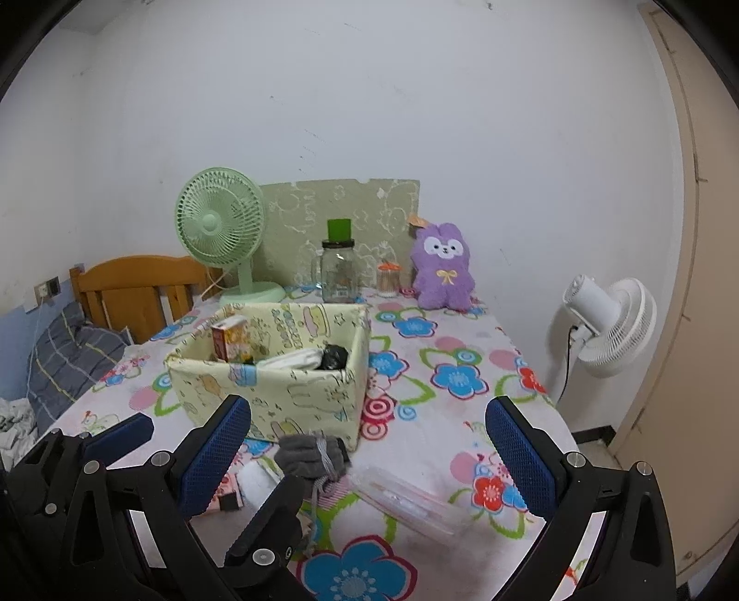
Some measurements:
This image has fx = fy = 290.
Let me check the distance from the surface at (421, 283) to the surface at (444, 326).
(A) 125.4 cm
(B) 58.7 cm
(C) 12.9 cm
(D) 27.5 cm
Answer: (C) 12.9 cm
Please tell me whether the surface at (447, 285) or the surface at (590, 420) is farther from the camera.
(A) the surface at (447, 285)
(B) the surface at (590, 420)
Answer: (B) the surface at (590, 420)
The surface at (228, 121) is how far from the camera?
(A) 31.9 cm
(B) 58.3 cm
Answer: (B) 58.3 cm
